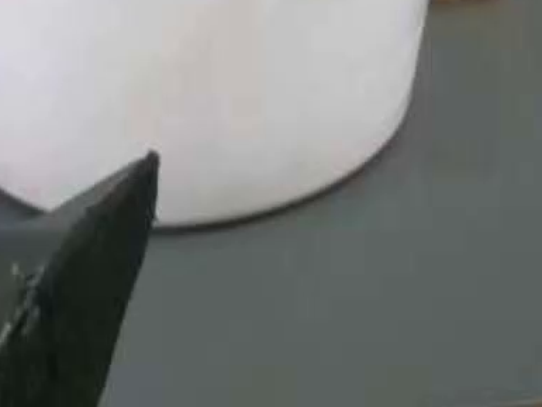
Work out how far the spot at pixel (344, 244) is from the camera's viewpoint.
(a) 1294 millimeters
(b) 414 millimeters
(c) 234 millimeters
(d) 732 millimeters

(c)

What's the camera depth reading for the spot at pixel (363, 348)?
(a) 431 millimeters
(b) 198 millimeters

(b)

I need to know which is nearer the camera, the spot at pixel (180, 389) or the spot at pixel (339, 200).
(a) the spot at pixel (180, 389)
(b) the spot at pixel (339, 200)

(a)

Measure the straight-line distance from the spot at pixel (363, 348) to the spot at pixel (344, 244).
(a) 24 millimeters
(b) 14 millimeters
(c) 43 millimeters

(c)

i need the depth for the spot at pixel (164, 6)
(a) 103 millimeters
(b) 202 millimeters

(b)

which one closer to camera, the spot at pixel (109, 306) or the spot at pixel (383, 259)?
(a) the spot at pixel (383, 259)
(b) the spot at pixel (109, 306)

(b)

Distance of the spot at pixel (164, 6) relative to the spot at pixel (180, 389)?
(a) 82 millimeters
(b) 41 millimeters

(a)

